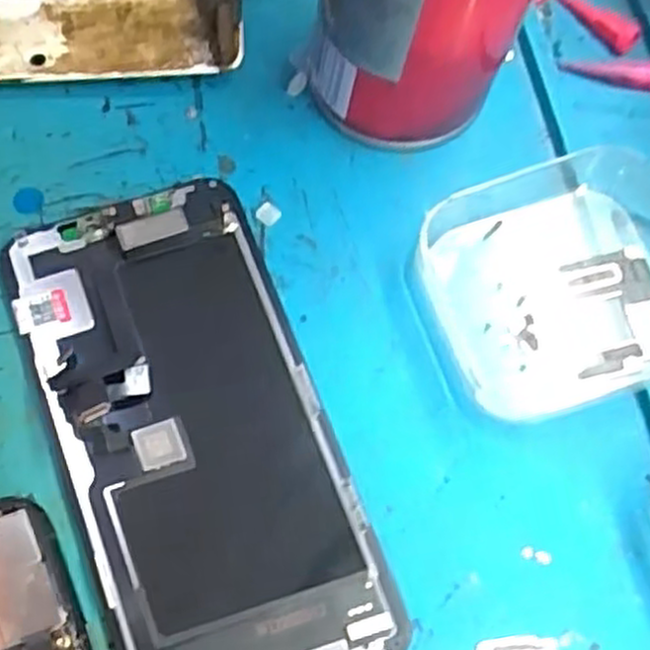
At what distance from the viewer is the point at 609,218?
0.235 meters

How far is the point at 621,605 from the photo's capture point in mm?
189

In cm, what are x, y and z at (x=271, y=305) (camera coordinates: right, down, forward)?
(-1.5, -0.4, 21.3)

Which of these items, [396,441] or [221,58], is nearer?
[396,441]

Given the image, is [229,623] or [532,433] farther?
[532,433]

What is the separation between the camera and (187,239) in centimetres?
21.5

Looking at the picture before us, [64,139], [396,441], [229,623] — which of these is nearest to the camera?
[229,623]

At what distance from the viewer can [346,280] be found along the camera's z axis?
0.222 metres

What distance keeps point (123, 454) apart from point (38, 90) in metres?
0.117

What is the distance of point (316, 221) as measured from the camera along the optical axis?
0.230 metres

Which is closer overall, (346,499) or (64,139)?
(346,499)

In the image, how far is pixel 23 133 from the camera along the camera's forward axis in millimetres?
232

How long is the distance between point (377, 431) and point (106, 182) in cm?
10.6

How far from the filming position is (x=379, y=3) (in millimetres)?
208

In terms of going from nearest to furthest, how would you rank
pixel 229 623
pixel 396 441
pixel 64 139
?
1. pixel 229 623
2. pixel 396 441
3. pixel 64 139

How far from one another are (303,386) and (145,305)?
47mm

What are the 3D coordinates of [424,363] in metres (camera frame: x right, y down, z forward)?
(0.025, 0.011, 0.215)

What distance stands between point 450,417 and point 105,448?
90 mm

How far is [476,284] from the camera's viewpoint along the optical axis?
222mm

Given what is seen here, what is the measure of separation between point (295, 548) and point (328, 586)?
0.012 metres

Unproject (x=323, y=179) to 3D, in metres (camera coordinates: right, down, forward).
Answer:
(-0.002, -0.039, 0.236)

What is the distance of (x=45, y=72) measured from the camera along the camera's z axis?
237 mm

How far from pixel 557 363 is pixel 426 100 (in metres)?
0.077
